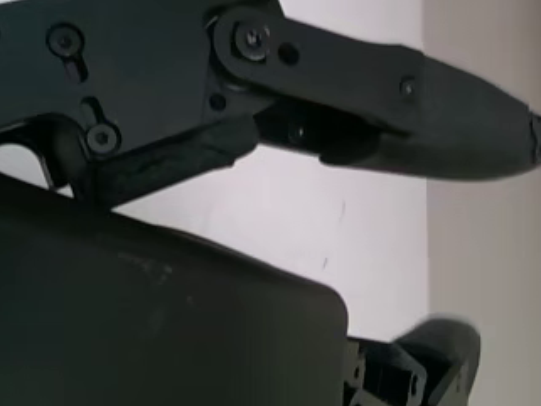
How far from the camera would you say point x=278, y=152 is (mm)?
Somewhere near 396 mm.
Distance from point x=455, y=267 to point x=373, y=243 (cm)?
Roughly 30.6 cm in a straight line.
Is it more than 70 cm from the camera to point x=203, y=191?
No
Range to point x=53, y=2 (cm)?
The camera is 7.5 cm from point x=53, y=2.
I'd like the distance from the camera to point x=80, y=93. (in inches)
It's about 3.0 in away.
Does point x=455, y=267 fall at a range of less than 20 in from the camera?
No
